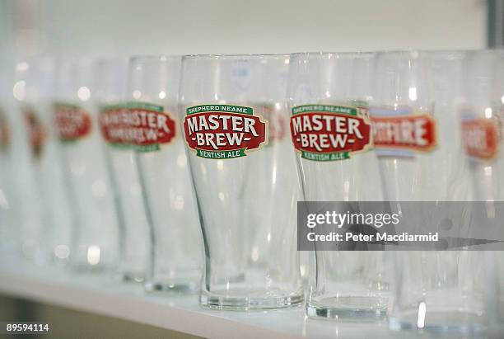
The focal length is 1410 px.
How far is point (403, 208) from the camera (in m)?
0.798
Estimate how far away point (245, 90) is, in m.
0.874
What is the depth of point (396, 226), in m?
0.804
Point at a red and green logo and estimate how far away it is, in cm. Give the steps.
Location: (223, 130)
Opposite edges: (184, 128), (266, 134)
Size in pixels = √((266 − 184)² + (134 − 128)²) = 82 px
Real size ≈ 5.0 cm
Distance = focal length × real size / size in pixels = 1410 × 5.0 / 82 = 86.0 cm
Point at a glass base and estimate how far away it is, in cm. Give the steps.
Location: (249, 299)
Opposite edges: (199, 300), (303, 299)
Size in pixels = √((303 − 199)² + (300 − 299)²) = 104 px
Real size ≈ 6.5 cm
Distance = focal length × real size / size in pixels = 1410 × 6.5 / 104 = 88.1 cm
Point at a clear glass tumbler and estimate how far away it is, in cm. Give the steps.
Location: (427, 177)
Opposite edges: (410, 51), (442, 331)
Size in pixels = √((442 − 410)² + (331 − 51)²) = 282 px
Real size ≈ 15.7 cm
Distance = focal length × real size / size in pixels = 1410 × 15.7 / 282 = 78.5 cm
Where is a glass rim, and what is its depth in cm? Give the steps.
Location: (235, 56)
Opposite edges: (182, 57), (289, 54)
Size in pixels = √((289 − 182)² + (57 − 54)²) = 107 px
Real size ≈ 6.7 cm
Distance = focal length × real size / size in pixels = 1410 × 6.7 / 107 = 88.3 cm
